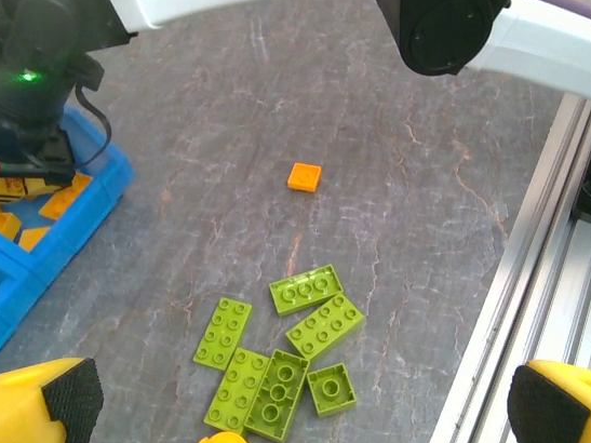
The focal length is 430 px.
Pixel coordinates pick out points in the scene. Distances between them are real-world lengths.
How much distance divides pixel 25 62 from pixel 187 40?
47.0cm

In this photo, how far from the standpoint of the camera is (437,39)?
0.286 m

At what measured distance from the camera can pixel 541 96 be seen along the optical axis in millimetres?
564

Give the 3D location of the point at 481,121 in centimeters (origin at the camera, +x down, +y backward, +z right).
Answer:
(-12.8, -54.1, 23.9)

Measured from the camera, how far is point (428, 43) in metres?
0.287

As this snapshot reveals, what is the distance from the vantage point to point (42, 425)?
0.073 m

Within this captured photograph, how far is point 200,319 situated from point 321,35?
51.2cm

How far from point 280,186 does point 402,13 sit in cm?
25.9

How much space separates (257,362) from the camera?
1.157 ft

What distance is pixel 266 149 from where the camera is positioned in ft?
1.756

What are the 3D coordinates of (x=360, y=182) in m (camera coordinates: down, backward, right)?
(-0.046, -0.492, 0.075)

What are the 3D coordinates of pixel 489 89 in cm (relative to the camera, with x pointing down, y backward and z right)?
(-18.3, -58.0, 26.9)

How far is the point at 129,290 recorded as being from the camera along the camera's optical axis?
1.395 ft

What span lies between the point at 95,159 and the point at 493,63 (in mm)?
401

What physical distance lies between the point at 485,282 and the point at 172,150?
0.399 metres

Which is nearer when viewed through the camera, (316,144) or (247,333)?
(247,333)

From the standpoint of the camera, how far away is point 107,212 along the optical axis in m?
0.467

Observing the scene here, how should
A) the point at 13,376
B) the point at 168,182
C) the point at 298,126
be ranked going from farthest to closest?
the point at 298,126, the point at 168,182, the point at 13,376

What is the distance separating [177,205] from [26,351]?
0.669 feet

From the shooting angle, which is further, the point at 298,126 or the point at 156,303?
the point at 298,126

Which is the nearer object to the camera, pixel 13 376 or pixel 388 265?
pixel 13 376

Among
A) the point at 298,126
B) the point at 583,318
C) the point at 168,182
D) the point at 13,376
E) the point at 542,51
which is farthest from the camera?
the point at 298,126

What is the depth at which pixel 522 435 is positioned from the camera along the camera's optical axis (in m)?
0.088
